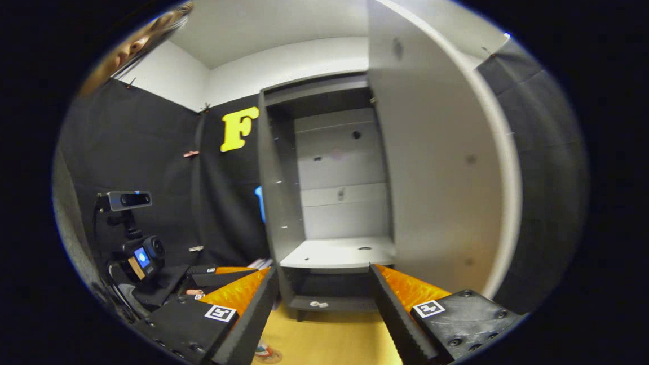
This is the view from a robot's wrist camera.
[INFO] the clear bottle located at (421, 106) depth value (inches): not in frame
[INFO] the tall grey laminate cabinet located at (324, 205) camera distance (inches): 28.9
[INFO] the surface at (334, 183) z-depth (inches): 28.8
